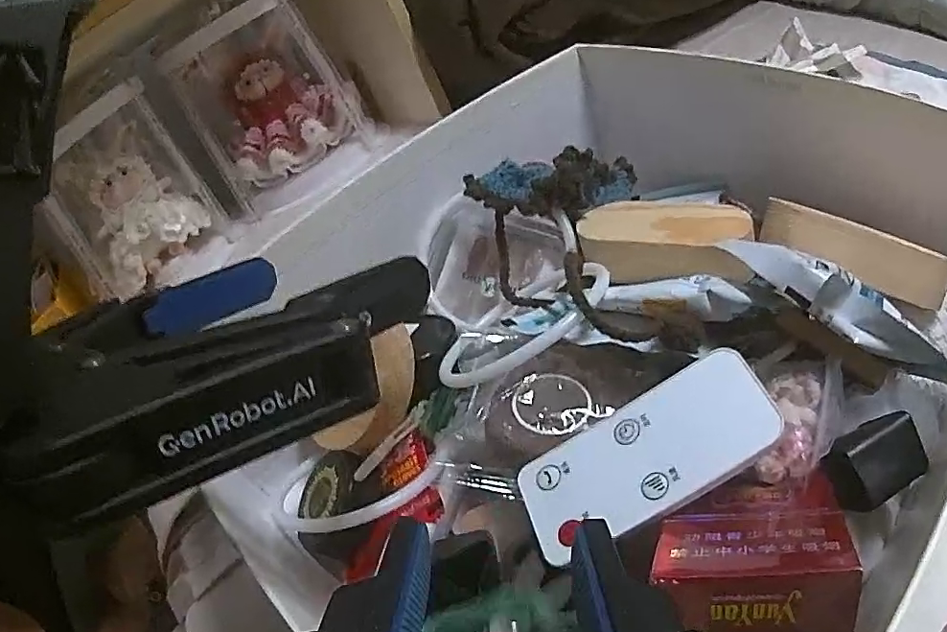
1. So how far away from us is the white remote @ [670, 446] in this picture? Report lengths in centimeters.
I'd say 17.4 cm.
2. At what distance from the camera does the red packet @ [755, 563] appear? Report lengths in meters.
It's roughly 0.134 m from the lens.
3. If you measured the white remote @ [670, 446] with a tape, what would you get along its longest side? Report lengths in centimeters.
Around 8.4 cm, longest side.
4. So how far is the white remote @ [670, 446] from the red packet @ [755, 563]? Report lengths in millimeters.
About 50 mm apart.
